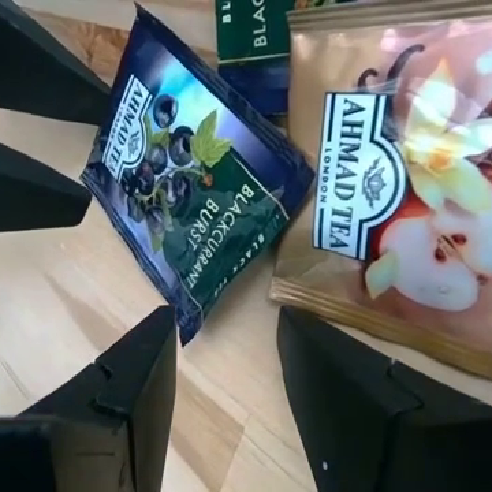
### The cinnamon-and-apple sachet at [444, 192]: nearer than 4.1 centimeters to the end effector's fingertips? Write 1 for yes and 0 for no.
0

